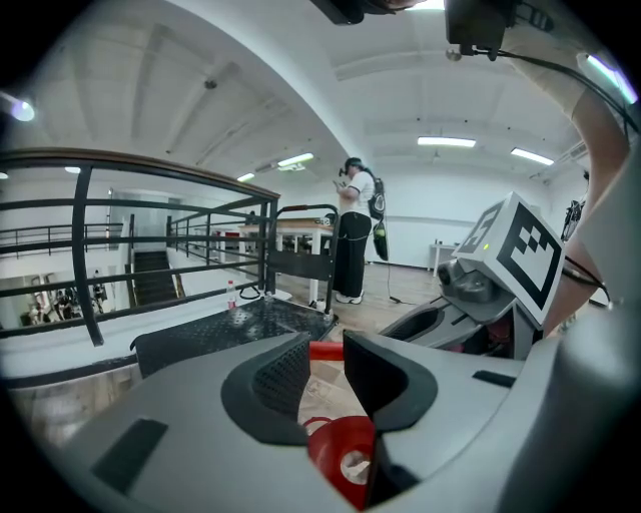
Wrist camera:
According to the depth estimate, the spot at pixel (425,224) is 12.6 feet from the camera.
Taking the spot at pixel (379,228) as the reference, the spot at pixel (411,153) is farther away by 6.5 feet.
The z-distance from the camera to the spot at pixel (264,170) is 14.2 feet.
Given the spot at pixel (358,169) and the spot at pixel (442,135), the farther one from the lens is the spot at pixel (442,135).
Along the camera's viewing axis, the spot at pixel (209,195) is 16.3 feet out.
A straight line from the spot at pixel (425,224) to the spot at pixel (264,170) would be 16.9 feet long.
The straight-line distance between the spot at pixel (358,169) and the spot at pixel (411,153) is 11.2 feet.
